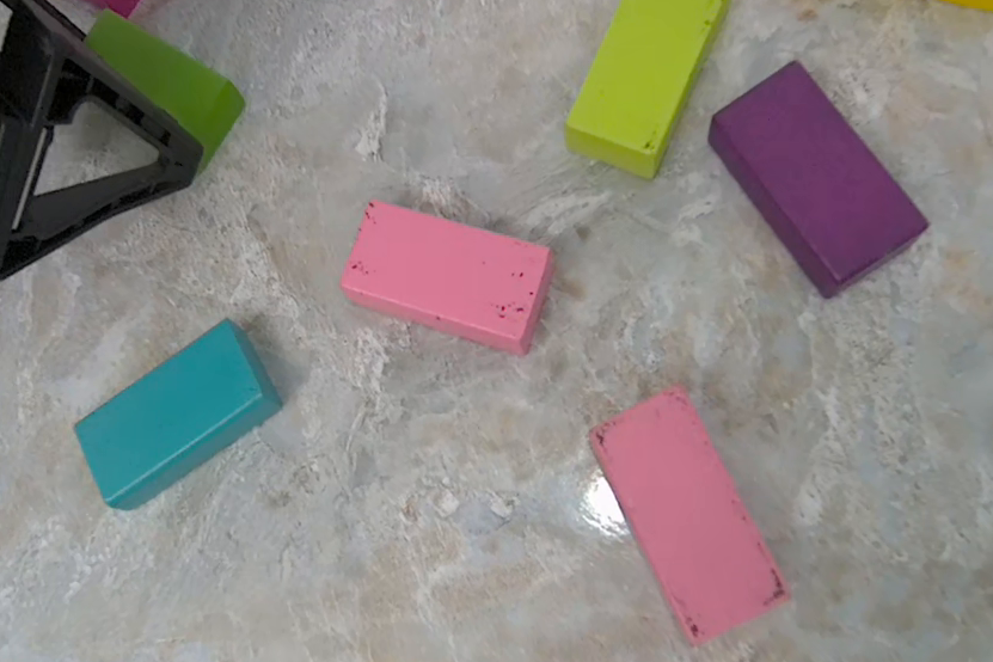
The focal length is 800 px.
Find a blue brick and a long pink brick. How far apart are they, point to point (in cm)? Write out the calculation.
Blue brick: at (203, 397), depth ≈ 25.2 cm
Long pink brick: at (705, 552), depth ≈ 21.3 cm
Difference across the image ≈ 15.0 cm
Depth difference = 25.2 - 21.3 = 3.9 cm
Straight-line distance = √(difference across the image² + depth difference²) = √(15.0² + 3.9²) = 15.5 cm
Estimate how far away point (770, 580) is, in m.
0.209
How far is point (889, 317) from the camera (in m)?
0.230
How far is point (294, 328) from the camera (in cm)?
26.7
